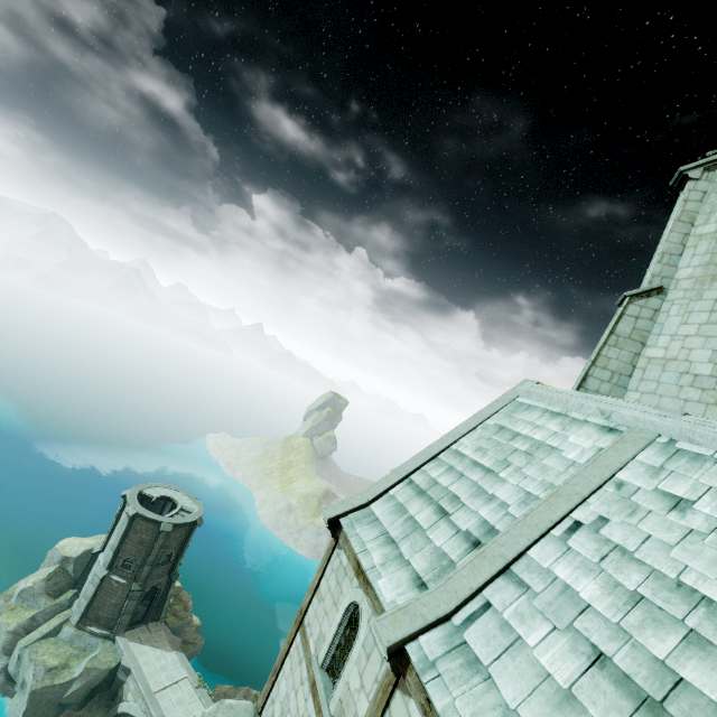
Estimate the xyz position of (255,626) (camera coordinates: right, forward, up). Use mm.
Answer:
(-14994, 52438, -39246)

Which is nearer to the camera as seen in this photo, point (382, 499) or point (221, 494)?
point (382, 499)

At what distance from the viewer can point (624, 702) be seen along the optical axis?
432 cm

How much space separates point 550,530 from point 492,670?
2.58m

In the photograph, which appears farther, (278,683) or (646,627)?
(278,683)

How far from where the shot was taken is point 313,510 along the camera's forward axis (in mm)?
72438

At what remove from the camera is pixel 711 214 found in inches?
408

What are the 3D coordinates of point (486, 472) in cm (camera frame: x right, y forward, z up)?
(318, 888, -282)

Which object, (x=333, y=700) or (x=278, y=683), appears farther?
(x=278, y=683)

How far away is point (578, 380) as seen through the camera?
10.9 meters

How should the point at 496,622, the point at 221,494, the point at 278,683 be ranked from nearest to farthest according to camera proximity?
the point at 496,622, the point at 278,683, the point at 221,494

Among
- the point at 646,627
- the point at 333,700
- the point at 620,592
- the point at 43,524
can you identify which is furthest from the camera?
the point at 43,524

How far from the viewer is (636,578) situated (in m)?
5.39

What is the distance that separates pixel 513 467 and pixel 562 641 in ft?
12.5

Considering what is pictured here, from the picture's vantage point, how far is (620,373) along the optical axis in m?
10.6

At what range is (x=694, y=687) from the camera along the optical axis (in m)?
4.16

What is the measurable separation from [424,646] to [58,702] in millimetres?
37553

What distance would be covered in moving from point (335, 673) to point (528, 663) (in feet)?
17.2

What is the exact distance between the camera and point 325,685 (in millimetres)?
7867

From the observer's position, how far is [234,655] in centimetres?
4672

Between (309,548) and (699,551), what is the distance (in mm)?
69073

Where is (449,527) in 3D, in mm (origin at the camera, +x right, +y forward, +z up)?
(2014, 7906, -3718)

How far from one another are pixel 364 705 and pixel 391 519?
342 cm
